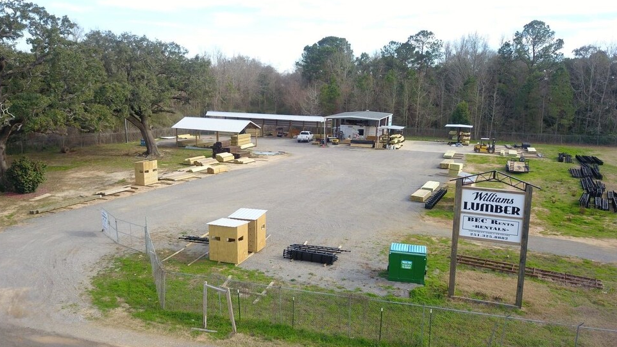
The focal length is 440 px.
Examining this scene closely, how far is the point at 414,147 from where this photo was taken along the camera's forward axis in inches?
2226

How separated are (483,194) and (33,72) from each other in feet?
95.3

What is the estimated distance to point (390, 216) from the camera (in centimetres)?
2316

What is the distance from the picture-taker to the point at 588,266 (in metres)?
16.2

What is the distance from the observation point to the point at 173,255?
16756 mm

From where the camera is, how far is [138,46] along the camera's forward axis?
39.1 m

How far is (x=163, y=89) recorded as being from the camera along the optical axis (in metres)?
40.4

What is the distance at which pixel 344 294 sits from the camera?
13375mm

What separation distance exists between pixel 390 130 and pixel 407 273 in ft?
189

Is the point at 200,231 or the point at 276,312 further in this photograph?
the point at 200,231

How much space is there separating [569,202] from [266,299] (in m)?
22.3

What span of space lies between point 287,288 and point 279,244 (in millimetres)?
5505

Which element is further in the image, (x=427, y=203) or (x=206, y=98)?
(x=206, y=98)

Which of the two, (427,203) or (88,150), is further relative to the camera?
(88,150)

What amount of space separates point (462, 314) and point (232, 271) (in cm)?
766

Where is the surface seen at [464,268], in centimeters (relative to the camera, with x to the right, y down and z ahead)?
(563, 343, 1571)

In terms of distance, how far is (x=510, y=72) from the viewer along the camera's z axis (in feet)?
246

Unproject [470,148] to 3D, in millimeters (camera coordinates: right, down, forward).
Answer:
(21262, -3324, 57262)

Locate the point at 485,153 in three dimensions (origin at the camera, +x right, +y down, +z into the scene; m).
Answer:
(20.92, -2.38, 51.45)

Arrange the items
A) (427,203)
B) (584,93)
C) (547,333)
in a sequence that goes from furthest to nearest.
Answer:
(584,93) → (427,203) → (547,333)

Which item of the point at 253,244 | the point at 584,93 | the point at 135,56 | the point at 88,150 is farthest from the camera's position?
the point at 584,93

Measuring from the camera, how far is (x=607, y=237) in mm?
20079

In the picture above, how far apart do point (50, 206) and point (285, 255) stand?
1483 centimetres
